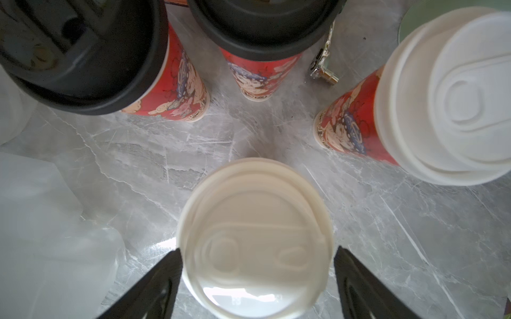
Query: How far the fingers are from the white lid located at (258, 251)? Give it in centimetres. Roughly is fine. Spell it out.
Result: One centimetre
